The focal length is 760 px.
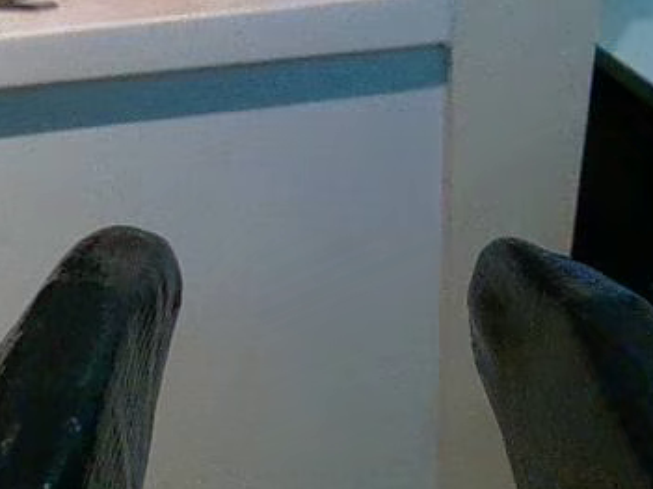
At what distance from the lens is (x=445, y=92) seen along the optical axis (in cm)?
52.7

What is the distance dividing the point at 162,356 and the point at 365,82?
1.447ft

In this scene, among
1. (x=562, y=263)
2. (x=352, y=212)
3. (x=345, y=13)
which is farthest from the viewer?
(x=352, y=212)

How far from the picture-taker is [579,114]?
53.9 centimetres

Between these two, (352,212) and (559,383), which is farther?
(352,212)

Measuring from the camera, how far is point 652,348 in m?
0.07

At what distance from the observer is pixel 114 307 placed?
0.07 metres

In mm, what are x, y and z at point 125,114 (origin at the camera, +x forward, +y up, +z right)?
(519, 92, -143)

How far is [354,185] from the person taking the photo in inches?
22.24

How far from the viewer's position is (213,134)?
20.99 inches

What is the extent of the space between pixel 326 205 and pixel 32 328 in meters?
0.50

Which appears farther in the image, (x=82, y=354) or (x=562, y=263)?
(x=562, y=263)

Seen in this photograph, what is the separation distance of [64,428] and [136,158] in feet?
1.64

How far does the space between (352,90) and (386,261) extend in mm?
150

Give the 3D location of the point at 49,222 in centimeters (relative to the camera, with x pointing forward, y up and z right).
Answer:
(56.4, 1.7, -21.4)

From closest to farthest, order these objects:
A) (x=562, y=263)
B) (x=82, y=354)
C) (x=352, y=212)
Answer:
(x=82, y=354), (x=562, y=263), (x=352, y=212)

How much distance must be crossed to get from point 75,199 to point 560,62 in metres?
0.36

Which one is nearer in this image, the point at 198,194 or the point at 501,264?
the point at 501,264

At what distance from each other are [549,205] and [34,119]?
0.39 meters

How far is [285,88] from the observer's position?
517mm

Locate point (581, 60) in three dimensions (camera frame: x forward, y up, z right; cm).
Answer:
(51.6, 12.5, 17.2)

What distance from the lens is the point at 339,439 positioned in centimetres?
71.3

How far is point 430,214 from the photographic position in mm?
583
